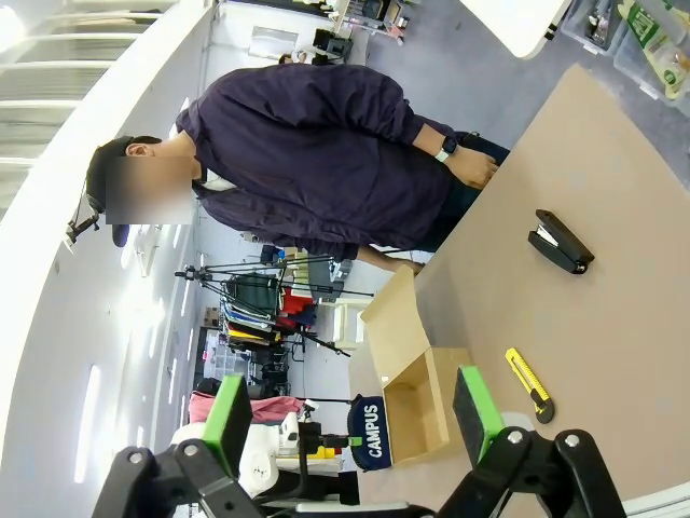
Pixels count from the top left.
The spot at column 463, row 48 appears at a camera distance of eight feet.
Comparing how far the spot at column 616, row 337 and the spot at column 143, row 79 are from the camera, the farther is the spot at column 143, row 79.
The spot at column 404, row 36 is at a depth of eleven feet.
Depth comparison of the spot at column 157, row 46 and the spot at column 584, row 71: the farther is the spot at column 157, row 46.
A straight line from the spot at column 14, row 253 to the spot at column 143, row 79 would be six feet long.
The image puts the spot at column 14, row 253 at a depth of six feet.
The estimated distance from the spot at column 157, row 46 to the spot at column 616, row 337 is fourteen feet.
